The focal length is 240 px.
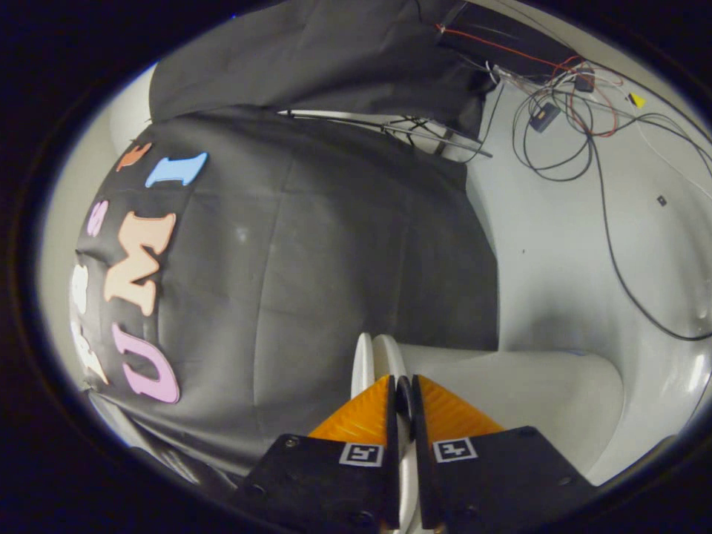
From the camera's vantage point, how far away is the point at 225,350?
482mm

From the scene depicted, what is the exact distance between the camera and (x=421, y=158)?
2.174ft

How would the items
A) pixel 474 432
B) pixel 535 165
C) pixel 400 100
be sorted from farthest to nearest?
pixel 400 100 > pixel 535 165 > pixel 474 432

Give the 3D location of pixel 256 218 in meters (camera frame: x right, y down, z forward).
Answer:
(-0.252, -0.135, 0.545)

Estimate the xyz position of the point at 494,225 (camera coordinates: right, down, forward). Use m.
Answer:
(0.333, -0.122, 0.506)

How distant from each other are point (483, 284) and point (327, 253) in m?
0.362

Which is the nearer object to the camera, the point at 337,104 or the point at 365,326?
the point at 365,326

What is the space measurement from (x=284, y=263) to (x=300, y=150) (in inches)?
14.82

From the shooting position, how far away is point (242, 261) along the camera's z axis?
1.717 feet

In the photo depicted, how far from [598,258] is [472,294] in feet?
1.042

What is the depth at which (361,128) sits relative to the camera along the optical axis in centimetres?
68.5

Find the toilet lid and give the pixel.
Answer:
(362,368)

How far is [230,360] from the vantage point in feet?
1.567

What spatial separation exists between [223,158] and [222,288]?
467 millimetres

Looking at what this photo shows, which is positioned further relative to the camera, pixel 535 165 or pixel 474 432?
pixel 535 165

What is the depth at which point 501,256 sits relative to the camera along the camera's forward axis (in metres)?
0.460

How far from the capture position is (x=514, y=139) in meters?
0.400

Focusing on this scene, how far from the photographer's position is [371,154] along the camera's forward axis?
24.51 inches
